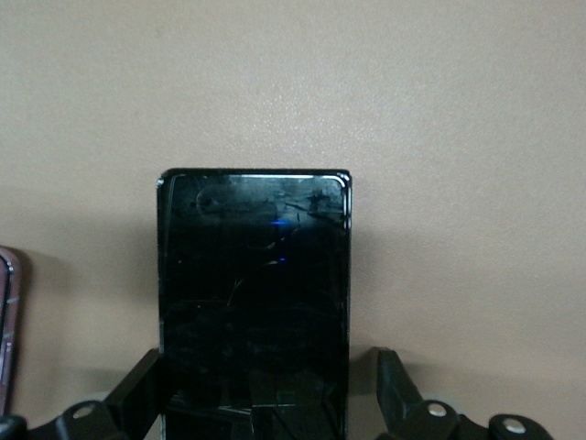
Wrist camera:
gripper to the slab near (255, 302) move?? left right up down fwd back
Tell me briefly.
Head 0.4 centimeters left, 3.9 centimeters up and 3.9 centimeters back.
